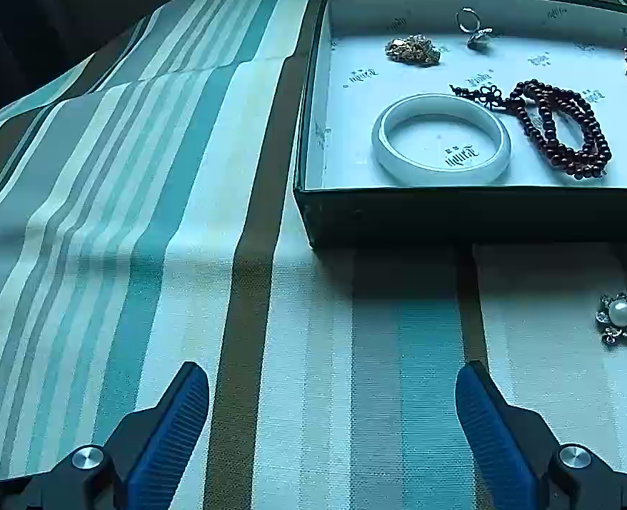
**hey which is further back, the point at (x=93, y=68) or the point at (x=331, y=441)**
the point at (x=93, y=68)

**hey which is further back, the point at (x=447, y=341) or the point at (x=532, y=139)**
the point at (x=532, y=139)

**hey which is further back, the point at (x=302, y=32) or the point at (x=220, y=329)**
the point at (x=302, y=32)

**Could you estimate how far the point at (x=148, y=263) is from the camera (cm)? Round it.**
19 cm

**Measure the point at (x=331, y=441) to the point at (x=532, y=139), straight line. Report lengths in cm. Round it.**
18 cm

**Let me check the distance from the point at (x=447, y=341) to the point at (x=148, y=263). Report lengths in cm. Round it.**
13 cm

